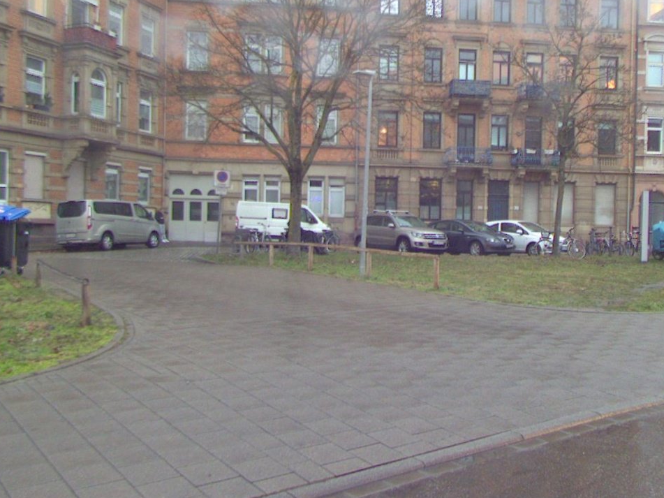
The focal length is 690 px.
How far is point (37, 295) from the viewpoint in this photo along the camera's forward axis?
1125 cm

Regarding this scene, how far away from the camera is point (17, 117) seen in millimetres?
28324

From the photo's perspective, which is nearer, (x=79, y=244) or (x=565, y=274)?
(x=565, y=274)

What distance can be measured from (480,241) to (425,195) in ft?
59.6

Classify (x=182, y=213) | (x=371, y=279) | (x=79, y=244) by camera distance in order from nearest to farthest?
(x=371, y=279)
(x=79, y=244)
(x=182, y=213)

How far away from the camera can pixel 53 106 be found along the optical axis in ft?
98.5

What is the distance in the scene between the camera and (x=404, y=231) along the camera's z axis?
2514 centimetres

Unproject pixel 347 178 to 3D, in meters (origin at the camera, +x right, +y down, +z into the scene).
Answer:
(0.88, -3.72, 37.95)

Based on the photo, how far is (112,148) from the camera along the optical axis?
104 ft

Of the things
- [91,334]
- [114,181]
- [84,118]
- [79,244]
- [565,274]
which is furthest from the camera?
[114,181]

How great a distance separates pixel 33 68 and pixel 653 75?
32668 mm

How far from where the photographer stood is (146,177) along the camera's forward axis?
36429 mm

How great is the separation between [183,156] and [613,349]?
31719 millimetres

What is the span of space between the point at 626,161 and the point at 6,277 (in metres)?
34.5

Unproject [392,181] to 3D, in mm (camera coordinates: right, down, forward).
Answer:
(3690, -3902, 41653)

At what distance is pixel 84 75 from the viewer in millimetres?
29997

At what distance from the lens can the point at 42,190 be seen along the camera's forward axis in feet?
98.0

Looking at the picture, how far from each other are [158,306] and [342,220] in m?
27.4

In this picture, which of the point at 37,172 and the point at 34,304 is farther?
the point at 37,172

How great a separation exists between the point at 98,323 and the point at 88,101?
77.3 ft

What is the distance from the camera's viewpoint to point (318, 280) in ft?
48.7

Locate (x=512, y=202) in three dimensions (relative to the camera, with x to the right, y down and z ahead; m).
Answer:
(10.24, -2.53, 38.63)

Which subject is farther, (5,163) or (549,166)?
(549,166)
